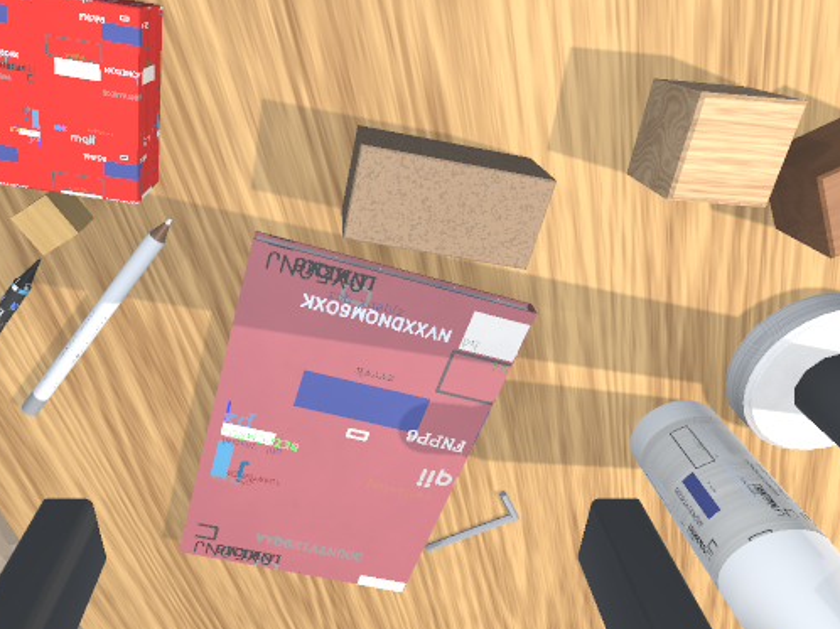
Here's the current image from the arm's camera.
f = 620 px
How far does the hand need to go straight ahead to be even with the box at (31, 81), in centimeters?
About 15.9 centimeters
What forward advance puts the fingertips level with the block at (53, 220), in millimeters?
About 173 millimeters
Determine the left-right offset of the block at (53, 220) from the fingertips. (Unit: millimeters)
Left: 128 millimeters
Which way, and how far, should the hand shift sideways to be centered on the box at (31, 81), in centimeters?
Left: 11.7 centimeters
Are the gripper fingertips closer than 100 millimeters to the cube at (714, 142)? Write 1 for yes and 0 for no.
0
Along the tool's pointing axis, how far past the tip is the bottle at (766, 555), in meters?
About 0.093 meters
